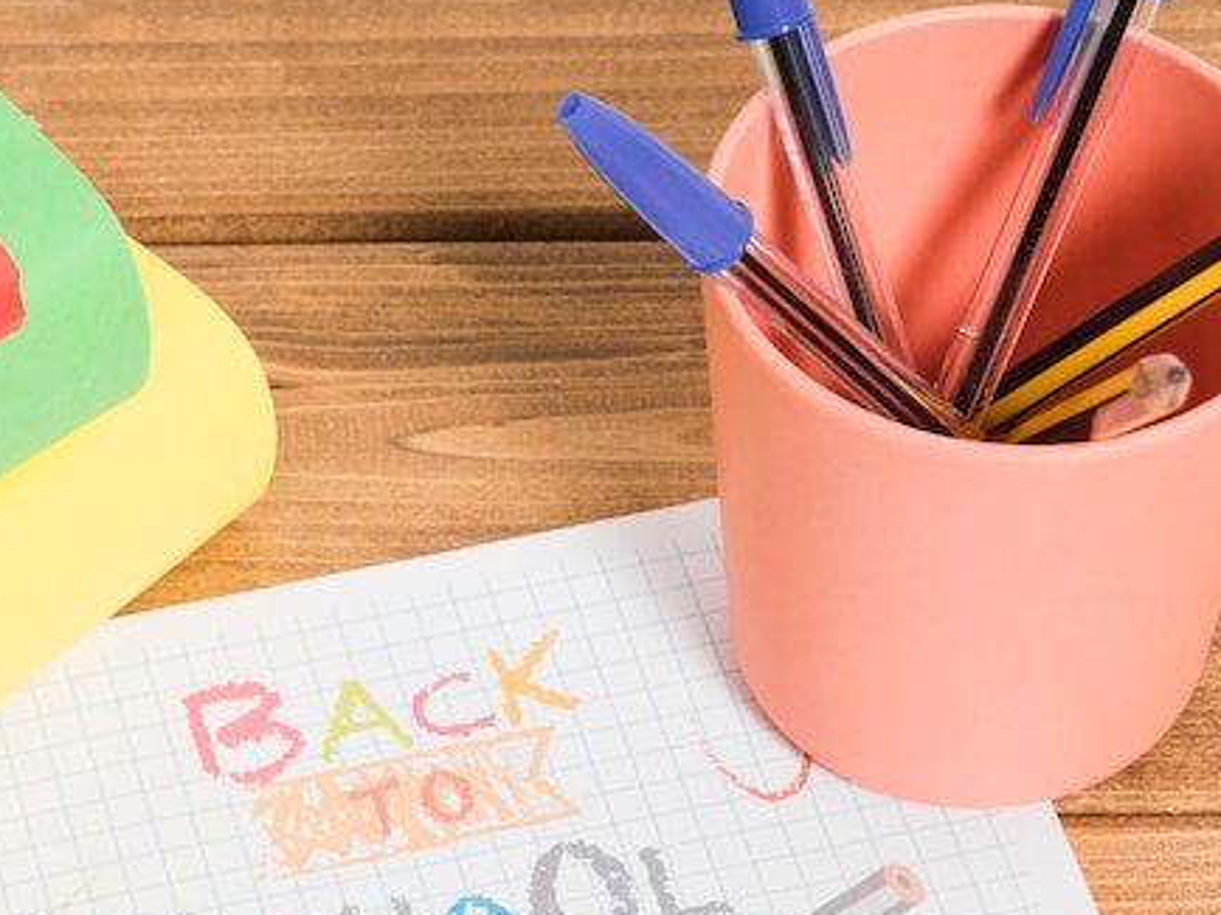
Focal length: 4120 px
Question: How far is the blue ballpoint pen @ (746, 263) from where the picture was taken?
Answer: 0.516 metres

